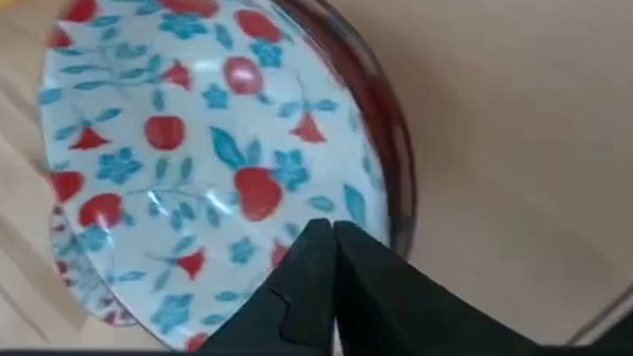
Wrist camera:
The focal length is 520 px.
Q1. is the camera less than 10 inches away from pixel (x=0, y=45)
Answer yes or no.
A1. No.

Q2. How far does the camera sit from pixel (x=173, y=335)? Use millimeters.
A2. Around 155 millimeters.

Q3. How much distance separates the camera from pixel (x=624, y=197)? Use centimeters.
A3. 15.6 centimeters, roughly.

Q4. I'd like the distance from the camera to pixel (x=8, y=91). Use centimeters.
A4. Maybe 49.6 centimeters.

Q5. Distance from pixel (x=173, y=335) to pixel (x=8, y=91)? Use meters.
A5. Just about 0.452 meters.

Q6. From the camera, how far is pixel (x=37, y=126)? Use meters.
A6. About 0.489 meters.

